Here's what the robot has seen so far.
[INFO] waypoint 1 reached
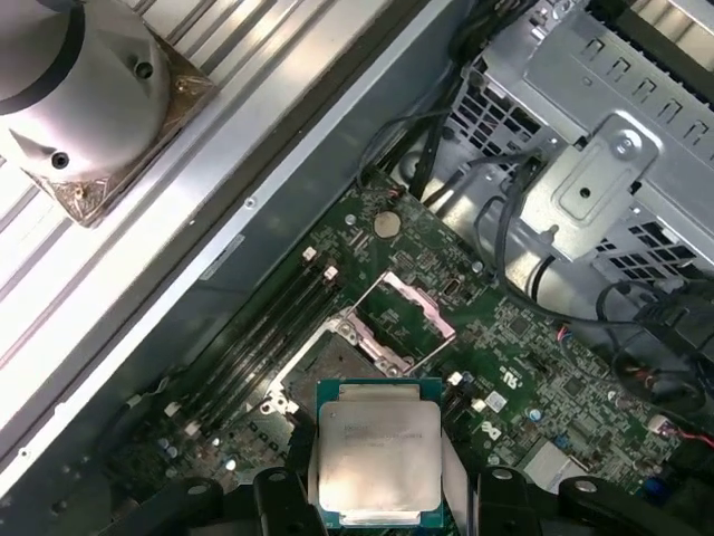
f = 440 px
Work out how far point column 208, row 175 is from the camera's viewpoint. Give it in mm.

~362 mm

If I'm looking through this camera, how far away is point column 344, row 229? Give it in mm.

~333 mm

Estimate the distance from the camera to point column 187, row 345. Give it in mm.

~308 mm

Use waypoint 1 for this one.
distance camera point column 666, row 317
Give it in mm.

~252 mm

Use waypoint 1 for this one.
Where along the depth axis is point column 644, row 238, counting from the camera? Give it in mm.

~278 mm

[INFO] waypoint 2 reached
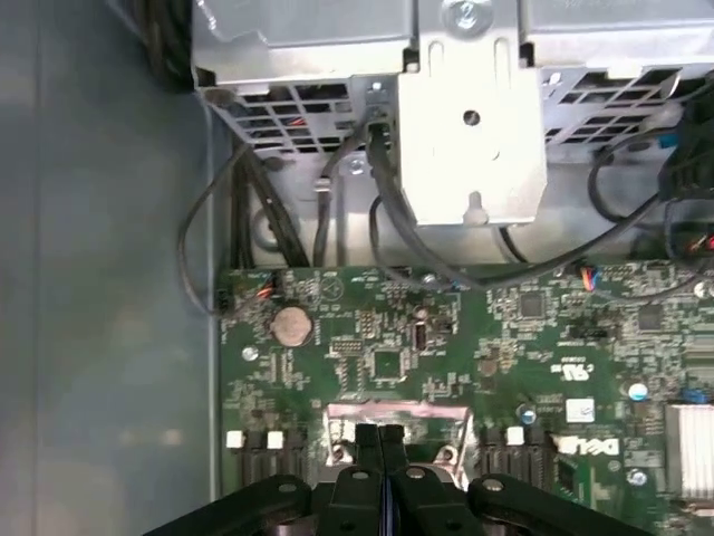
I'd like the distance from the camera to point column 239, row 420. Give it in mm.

~233 mm

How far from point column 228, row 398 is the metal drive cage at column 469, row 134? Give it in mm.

~176 mm

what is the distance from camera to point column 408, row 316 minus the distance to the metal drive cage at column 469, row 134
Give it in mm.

~80 mm

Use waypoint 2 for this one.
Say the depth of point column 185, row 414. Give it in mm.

~200 mm

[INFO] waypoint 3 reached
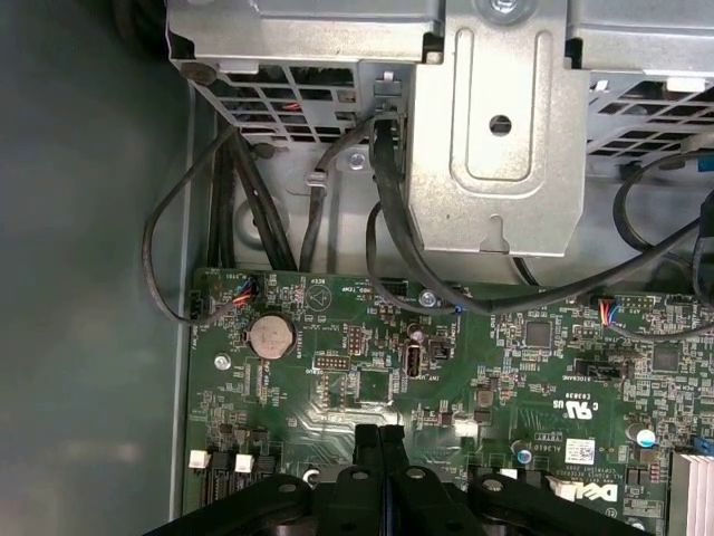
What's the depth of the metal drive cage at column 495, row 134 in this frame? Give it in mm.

~124 mm

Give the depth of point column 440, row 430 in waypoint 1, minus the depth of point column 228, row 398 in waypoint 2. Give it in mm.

-80 mm

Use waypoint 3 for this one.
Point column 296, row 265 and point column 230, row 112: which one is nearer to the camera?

Point column 230, row 112

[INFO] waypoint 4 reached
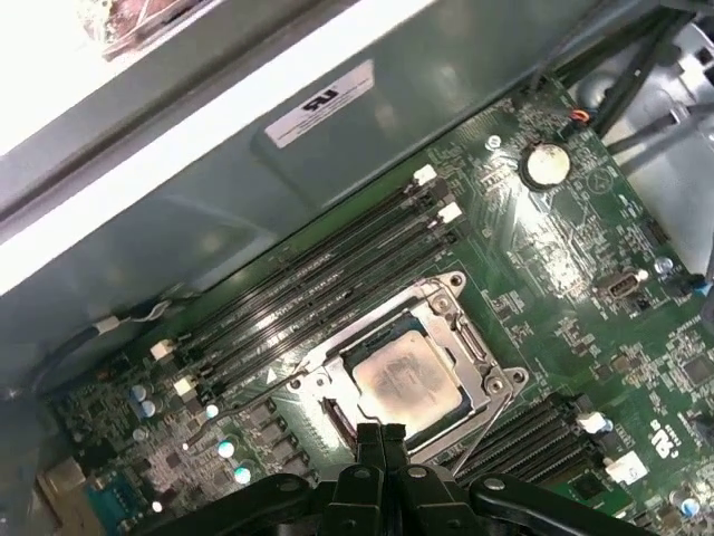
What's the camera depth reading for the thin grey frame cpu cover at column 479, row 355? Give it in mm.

~210 mm

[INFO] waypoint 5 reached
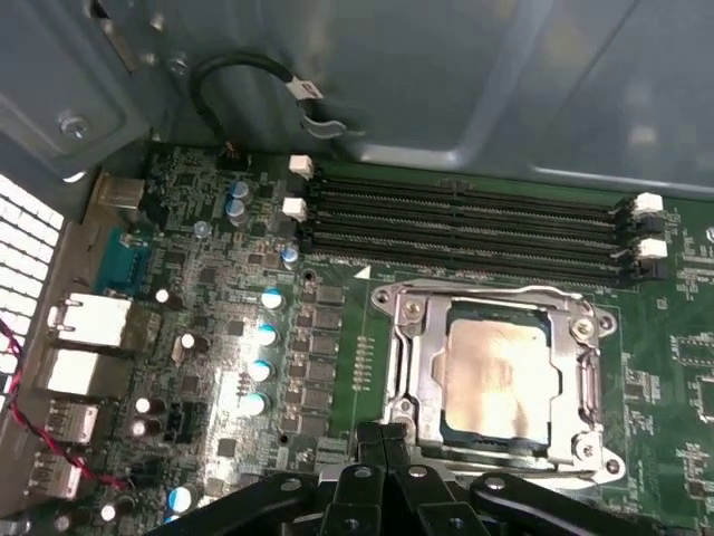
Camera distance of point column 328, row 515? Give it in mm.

~91 mm

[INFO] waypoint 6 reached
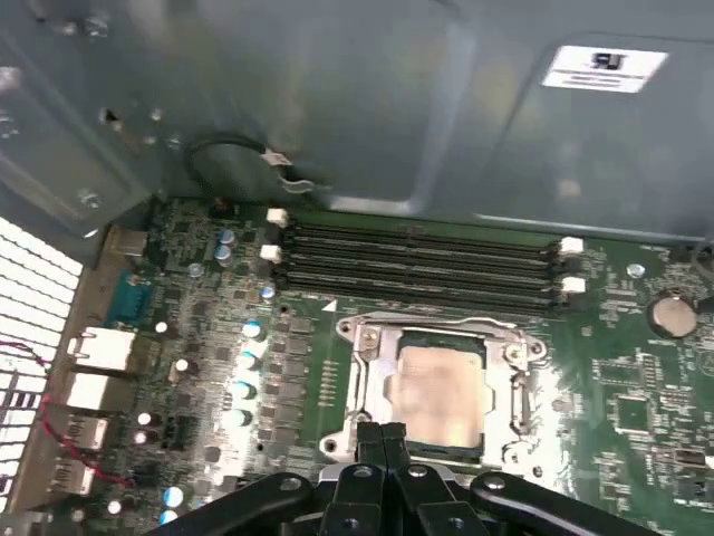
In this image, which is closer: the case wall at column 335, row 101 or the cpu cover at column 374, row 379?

The case wall

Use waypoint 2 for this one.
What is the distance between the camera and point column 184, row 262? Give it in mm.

~197 mm

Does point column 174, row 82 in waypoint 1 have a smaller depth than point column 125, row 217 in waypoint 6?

No

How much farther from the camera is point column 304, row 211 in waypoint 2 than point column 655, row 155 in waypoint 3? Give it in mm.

54 mm

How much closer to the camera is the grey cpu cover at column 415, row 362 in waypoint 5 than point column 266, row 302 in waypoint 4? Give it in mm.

47 mm

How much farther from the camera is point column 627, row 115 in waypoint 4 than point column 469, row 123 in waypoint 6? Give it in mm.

65 mm

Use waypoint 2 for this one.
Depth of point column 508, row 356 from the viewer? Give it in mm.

~225 mm

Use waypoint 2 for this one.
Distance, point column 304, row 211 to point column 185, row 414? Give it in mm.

~122 mm

